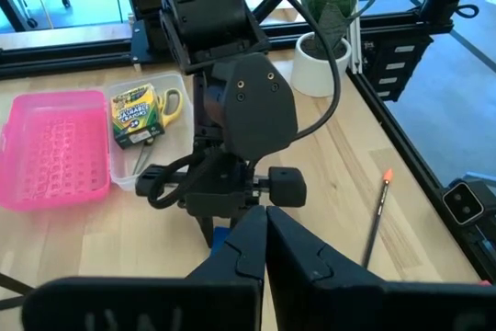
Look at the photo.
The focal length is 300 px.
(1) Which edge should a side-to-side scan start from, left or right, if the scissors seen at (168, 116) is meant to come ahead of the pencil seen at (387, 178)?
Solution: left
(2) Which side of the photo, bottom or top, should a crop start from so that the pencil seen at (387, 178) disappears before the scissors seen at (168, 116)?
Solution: bottom
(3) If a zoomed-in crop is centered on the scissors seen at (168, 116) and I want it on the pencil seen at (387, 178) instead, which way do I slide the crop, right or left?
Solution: right
